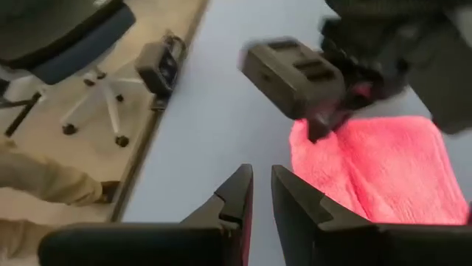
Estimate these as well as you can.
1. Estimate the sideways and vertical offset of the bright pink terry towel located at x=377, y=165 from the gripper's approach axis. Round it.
Move the gripper 13 cm right and 6 cm down.
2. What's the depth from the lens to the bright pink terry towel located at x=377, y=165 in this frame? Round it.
Depth: 23 cm.
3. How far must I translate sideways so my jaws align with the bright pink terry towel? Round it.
Roughly 13 cm right.
